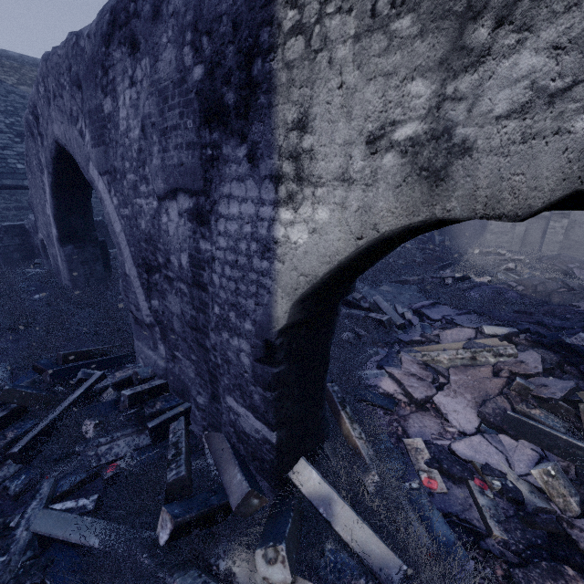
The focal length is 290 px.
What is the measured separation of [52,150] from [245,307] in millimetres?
5957

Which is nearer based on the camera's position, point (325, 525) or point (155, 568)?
point (155, 568)

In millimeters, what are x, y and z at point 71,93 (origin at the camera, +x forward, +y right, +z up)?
(3900, -2944, 2651)

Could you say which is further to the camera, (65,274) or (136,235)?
(65,274)

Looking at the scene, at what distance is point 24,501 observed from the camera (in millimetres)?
2883

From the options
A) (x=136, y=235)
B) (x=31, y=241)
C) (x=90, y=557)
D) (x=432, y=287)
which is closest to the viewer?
(x=90, y=557)

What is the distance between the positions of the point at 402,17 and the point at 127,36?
2.71 metres

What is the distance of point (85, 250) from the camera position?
755 cm

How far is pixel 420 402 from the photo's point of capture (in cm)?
421

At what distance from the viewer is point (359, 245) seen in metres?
1.50

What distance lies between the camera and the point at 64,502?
2783 mm

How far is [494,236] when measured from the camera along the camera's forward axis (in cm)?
1620

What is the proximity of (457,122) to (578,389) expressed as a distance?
4508 millimetres

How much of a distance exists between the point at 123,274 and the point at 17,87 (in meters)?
17.1

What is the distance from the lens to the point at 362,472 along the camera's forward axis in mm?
2953

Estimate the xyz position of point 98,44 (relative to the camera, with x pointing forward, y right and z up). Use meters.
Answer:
(3.02, -2.01, 2.56)

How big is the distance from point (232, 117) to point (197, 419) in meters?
3.21

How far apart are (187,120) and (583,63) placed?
2.26 m

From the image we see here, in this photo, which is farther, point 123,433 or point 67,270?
point 67,270

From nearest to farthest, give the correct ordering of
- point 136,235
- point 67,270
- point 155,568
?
point 155,568 < point 136,235 < point 67,270

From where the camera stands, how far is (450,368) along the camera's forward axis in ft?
15.6

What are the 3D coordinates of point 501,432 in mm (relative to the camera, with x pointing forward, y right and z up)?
(3709, 2660, -1791)

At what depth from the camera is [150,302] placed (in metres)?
3.75
